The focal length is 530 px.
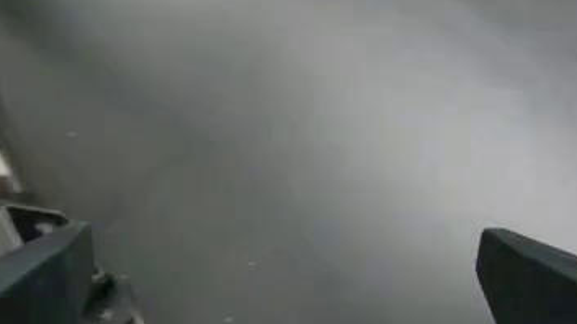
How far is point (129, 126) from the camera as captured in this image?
0.885ft

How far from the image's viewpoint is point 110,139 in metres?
0.272

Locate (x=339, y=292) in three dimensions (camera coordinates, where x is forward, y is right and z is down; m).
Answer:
(0.212, 0.019, 0.051)

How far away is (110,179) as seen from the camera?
10.41 inches

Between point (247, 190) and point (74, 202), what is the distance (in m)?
0.099

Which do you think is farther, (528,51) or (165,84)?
(165,84)

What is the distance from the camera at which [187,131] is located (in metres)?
0.256

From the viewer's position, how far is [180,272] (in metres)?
0.237

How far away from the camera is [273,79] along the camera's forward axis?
0.248m

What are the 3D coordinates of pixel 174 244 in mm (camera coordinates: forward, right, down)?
(242, -53, 38)

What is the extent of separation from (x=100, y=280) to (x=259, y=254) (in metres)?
0.078

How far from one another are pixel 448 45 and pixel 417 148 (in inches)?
1.80

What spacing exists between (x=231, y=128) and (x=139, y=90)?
62 millimetres

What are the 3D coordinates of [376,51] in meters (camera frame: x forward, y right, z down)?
(0.235, 0.038, -0.048)

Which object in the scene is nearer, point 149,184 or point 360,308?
point 360,308

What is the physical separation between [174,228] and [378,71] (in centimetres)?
11.6

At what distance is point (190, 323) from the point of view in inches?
9.01

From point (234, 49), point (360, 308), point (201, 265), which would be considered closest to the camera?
point (360, 308)

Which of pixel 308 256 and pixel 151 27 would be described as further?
pixel 151 27

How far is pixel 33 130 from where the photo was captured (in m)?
0.293

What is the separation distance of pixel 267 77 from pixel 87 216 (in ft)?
0.378

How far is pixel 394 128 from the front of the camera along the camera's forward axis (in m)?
0.222

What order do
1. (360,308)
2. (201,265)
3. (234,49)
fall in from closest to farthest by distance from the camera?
(360,308) < (201,265) < (234,49)
